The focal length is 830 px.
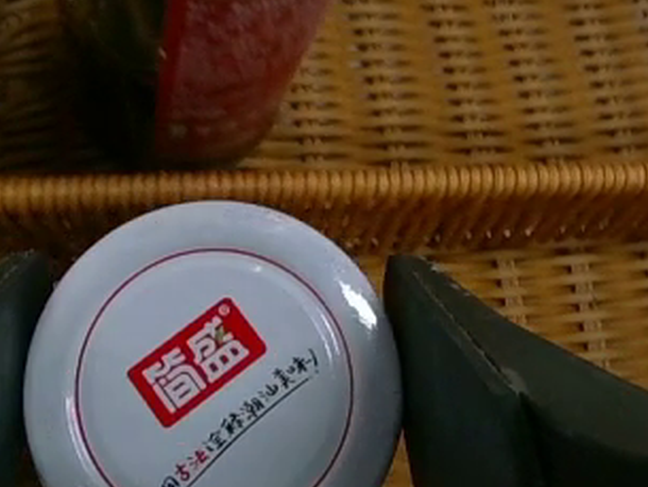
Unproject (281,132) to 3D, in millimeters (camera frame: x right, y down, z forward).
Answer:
(-13, -34, 255)

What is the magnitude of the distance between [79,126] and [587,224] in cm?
14.9

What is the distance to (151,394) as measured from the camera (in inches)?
4.85

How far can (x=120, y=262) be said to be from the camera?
0.418ft

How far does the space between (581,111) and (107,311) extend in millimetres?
198

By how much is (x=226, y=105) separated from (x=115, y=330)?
0.073 metres

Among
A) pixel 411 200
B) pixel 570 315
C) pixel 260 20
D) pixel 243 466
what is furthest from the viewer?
pixel 570 315

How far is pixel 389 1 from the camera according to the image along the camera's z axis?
27.0 centimetres

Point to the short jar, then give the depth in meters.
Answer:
(211, 385), 0.124 meters

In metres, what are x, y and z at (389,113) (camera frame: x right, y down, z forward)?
(0.021, -0.041, 0.265)

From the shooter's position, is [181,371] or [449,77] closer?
[181,371]

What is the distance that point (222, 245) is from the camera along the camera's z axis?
5.09 inches

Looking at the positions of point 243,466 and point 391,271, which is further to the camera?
point 391,271

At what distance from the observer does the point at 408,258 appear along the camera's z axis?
5.62 inches

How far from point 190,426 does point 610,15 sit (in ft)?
0.739

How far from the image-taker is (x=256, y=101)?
0.613ft

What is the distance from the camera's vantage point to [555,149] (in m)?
0.272

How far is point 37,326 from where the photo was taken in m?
0.126
